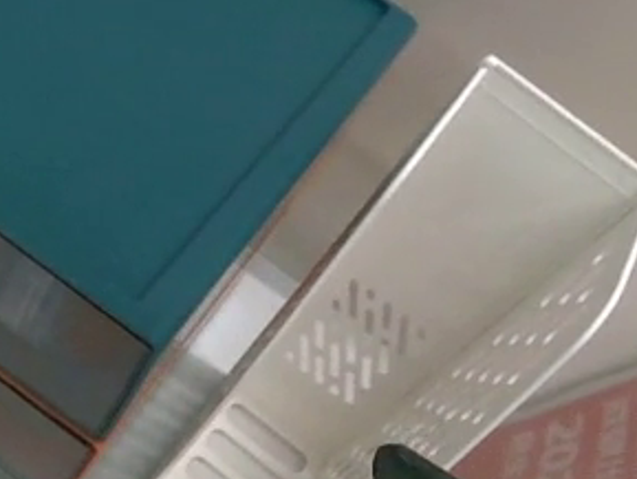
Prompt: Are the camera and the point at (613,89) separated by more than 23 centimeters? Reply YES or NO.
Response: YES

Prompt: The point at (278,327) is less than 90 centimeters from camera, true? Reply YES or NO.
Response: YES

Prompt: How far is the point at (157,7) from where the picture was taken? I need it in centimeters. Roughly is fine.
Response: roughly 35 centimeters

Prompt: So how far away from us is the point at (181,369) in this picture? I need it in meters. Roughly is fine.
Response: roughly 0.53 meters

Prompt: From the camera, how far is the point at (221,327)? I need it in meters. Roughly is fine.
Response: roughly 0.57 meters

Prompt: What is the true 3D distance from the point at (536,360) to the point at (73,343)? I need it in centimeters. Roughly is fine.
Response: roughly 17 centimeters

